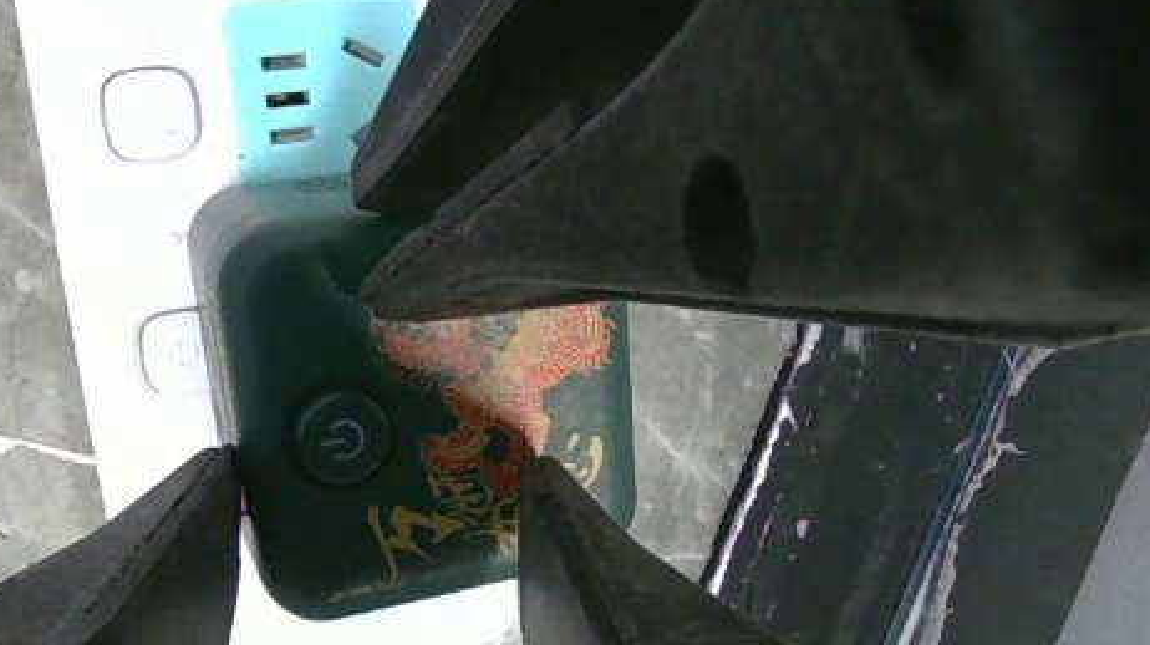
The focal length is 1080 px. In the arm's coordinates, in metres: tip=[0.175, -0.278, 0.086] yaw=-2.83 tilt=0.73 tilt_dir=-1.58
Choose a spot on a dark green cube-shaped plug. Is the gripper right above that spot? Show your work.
Dark green cube-shaped plug: pixel (387, 419)
Where the gripper would land: (373, 478)
Offset right in the picture ≈ 0.001 m
Offset up in the picture ≈ 0.009 m
Picture right, in the arm's axes = (cos(yaw), sin(yaw)) = (cos(-2.83), sin(-2.83)) = (-0.952, -0.307)
Picture up, in the arm's axes = (-sin(yaw), cos(yaw)) = (0.307, -0.952)
Move = offset right * picture right + offset up * picture up = 0.001 * (-0.952, -0.307) + 0.009 * (0.307, -0.952) = (0.002, -0.009) m
Target = tip + move = (0.175, -0.278) + (0.002, -0.009) = (0.177, -0.287) m
Length of the move = sqrt(0.002^2 + (-0.009)^2) = 0.009 m
Lined up (within 0.02 m)? 0.009 < 0.02, so yes
